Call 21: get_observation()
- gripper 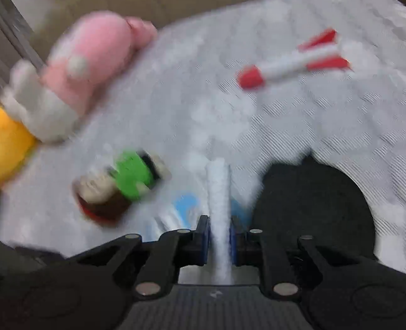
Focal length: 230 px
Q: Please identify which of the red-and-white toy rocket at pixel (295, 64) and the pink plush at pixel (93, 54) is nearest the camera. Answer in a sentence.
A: Between the red-and-white toy rocket at pixel (295, 64) and the pink plush at pixel (93, 54), the one that comes first in depth is the red-and-white toy rocket.
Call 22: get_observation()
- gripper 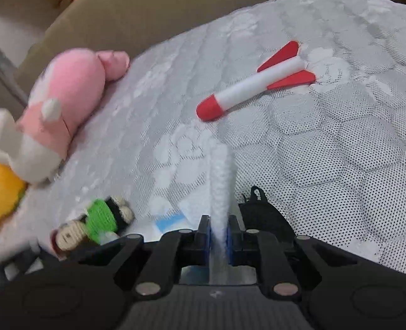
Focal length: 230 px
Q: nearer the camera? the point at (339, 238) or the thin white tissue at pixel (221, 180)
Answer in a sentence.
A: Between the point at (339, 238) and the thin white tissue at pixel (221, 180), the one more in the foreground is the thin white tissue at pixel (221, 180).
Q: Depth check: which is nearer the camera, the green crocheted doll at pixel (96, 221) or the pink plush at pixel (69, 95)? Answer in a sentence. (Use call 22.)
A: Of the green crocheted doll at pixel (96, 221) and the pink plush at pixel (69, 95), the shallower in depth is the green crocheted doll.
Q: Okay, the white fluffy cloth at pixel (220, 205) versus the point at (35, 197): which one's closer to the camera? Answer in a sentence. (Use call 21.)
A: Between the white fluffy cloth at pixel (220, 205) and the point at (35, 197), the lens is nearest to the white fluffy cloth at pixel (220, 205).
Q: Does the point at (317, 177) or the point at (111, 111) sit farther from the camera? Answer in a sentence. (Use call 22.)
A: Comparing the point at (317, 177) with the point at (111, 111), the object at greater depth is the point at (111, 111).
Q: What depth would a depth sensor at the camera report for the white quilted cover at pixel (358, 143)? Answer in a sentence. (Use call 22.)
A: Seen from the camera, the white quilted cover at pixel (358, 143) lies at a depth of 0.210m.
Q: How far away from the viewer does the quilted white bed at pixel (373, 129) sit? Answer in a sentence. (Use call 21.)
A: Looking through the camera, the quilted white bed at pixel (373, 129) is about 0.224m away.
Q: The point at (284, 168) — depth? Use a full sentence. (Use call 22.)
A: The distance from the camera to the point at (284, 168) comes out to 0.243m.
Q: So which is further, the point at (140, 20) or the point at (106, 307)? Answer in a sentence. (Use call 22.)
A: Of the pair the point at (140, 20) and the point at (106, 307), the one farther out is the point at (140, 20).
